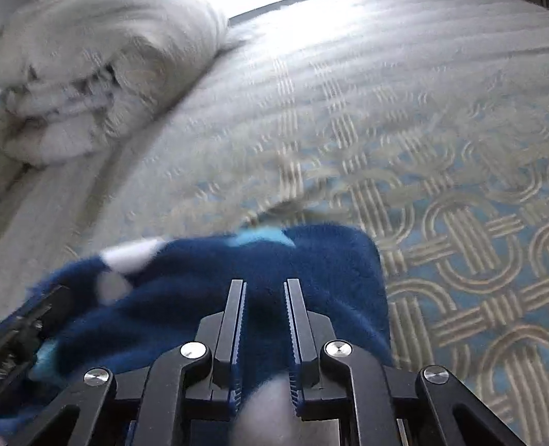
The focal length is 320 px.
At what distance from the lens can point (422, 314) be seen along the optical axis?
6.95 inches

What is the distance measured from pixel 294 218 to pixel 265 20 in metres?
0.861

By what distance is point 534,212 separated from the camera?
0.185m

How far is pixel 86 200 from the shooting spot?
455 millimetres

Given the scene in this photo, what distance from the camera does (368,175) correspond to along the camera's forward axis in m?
0.279

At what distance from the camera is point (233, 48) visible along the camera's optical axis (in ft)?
2.405

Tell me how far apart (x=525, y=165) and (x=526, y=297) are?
0.136m

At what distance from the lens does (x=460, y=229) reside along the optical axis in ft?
0.674

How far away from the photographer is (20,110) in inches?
23.21

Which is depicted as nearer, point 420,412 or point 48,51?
point 420,412

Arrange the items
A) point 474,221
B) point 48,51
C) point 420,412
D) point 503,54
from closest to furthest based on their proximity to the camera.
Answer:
point 420,412 < point 474,221 < point 503,54 < point 48,51

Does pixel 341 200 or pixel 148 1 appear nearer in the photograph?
pixel 341 200

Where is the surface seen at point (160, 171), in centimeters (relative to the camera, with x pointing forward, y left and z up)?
(42.3, 16.0, 7.1)

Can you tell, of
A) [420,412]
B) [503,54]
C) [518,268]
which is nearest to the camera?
[420,412]

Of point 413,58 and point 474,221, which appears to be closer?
point 474,221

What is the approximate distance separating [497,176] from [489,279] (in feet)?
0.344

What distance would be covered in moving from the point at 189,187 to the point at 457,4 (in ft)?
2.427

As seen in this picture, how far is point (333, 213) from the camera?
262 millimetres

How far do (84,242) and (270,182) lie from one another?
0.894ft

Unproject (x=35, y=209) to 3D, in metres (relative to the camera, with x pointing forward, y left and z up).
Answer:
(0.524, 0.492, 0.021)

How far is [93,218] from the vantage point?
41.2 centimetres

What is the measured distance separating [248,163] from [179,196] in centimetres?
9.1

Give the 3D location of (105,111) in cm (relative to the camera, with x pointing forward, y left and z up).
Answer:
(56.5, 35.2, 22.9)
